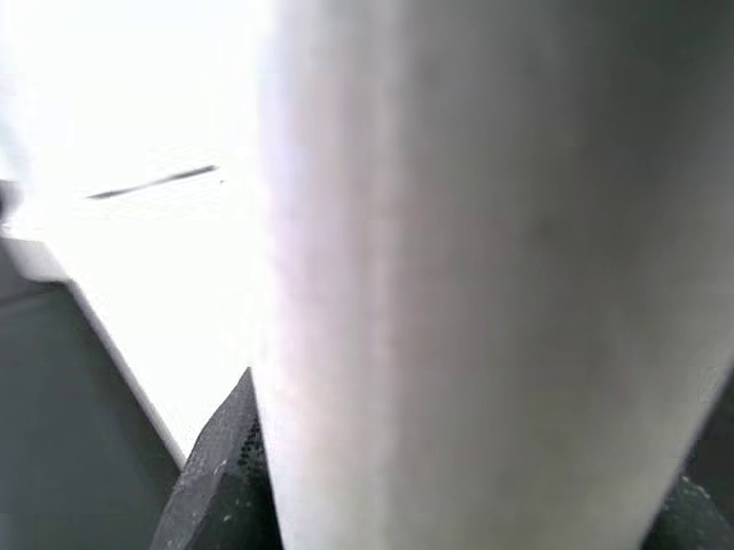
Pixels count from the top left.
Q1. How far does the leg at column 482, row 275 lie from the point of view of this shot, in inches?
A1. 1.7 inches

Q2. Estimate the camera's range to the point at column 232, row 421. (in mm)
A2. 68 millimetres

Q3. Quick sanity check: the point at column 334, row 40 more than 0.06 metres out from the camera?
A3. no

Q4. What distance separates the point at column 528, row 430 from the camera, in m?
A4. 0.051 metres

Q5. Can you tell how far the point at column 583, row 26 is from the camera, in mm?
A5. 36 millimetres

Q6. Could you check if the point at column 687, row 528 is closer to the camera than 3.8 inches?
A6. yes

